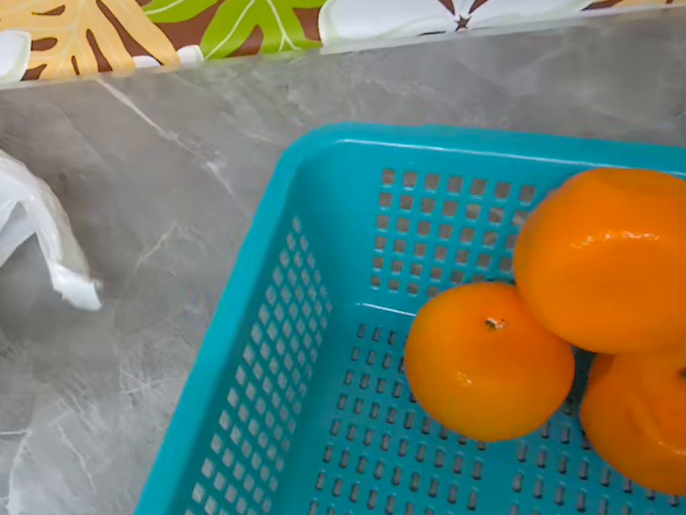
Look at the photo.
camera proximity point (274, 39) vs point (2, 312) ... Point (2, 312).
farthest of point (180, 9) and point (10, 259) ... Point (180, 9).
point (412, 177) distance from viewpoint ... 0.332 m.
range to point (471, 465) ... 0.332 m.
